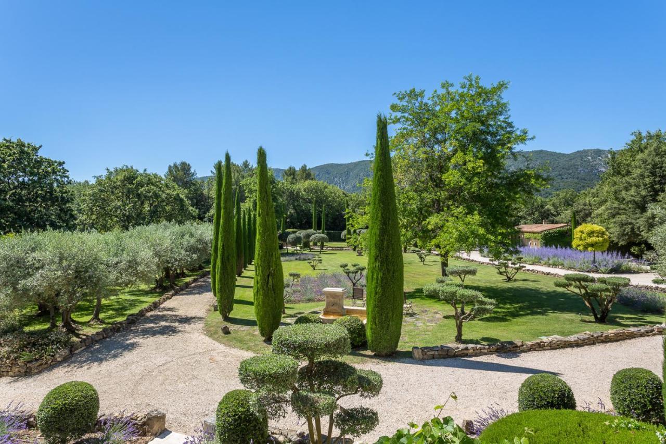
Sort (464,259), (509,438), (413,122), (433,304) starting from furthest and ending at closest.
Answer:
(464,259) > (413,122) > (433,304) > (509,438)

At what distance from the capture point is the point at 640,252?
30.0 m

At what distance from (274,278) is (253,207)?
30.9 metres

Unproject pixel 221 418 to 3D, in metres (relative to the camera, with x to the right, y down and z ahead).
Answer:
(-1.60, 2.82, 4.90)

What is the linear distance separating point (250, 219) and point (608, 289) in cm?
2860

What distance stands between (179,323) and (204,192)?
157 feet

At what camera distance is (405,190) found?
59.3 ft

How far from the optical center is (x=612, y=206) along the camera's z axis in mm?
31188

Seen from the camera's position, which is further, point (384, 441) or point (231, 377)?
point (231, 377)

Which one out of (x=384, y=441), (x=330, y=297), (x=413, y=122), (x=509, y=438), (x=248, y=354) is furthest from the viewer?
(x=413, y=122)

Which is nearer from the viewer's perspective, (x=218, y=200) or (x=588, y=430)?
(x=588, y=430)

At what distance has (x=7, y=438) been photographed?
521 cm

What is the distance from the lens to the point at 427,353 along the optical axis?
919 centimetres

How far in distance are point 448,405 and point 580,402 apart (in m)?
2.52

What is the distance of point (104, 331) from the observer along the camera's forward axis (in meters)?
11.8

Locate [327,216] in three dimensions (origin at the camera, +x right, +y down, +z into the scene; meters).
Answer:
(-1.04, -0.99, 64.88)

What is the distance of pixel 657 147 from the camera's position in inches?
1157

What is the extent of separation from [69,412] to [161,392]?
7.83 ft

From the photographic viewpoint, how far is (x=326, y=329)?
5090mm

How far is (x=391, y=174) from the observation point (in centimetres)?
975

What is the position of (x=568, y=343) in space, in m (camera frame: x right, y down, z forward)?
(7.01, 3.62, 10.13)

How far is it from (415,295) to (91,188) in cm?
2780

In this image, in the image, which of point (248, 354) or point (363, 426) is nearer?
point (363, 426)
